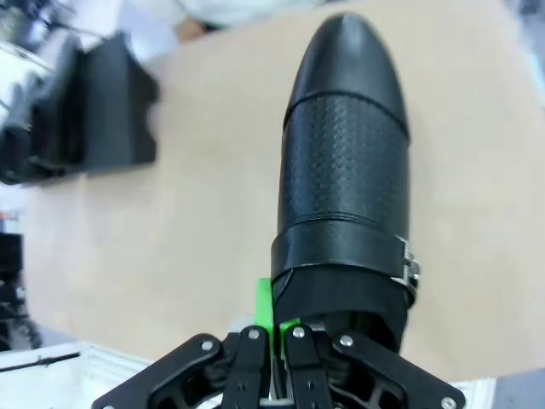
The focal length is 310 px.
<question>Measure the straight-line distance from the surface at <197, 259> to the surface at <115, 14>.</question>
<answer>approx. 266.3 cm</answer>
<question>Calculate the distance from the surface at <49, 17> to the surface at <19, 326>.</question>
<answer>approx. 332.2 cm</answer>
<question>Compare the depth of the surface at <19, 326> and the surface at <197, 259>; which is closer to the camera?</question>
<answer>the surface at <197, 259></answer>
